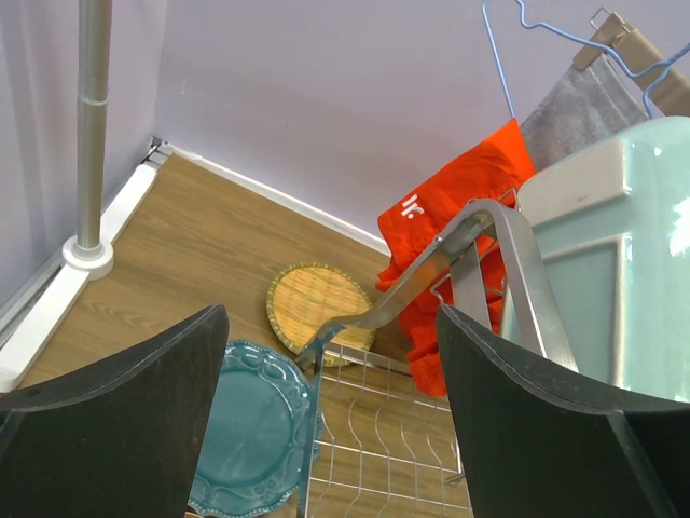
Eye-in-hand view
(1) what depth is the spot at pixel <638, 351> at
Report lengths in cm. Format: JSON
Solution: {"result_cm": 18.9}
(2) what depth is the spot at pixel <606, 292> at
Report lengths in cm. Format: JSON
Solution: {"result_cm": 21.0}
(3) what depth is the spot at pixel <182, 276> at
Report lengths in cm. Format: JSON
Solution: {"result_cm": 60.1}
